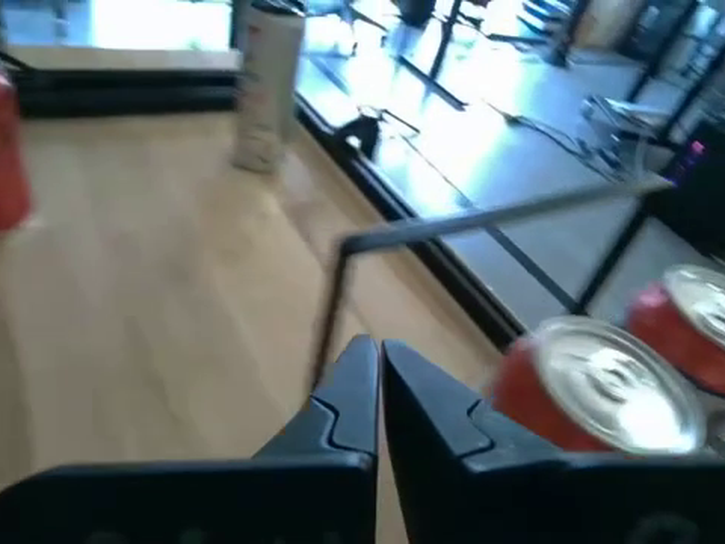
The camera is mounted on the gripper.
- How do pixel (533, 165) and pixel (311, 58) compare, which is closer to the camera?
- Pixel (533, 165).
- Range to pixel (432, 114)?
- 3.0 metres.
- Pixel (508, 210) closer than 0.1 metres to the lens?
- No.
- Tell me which of pixel (656, 426) and pixel (607, 174) sits nearer to the lens.
- Pixel (656, 426).
- How far off is pixel (210, 395) from whoever took this picture?
- 0.3 metres.
- What's the as-the-crow-flies distance from pixel (508, 210) to pixel (607, 174)?
- 3.1 metres.
- How far off is pixel (311, 58) from pixel (533, 165)?
- 1.6 metres.
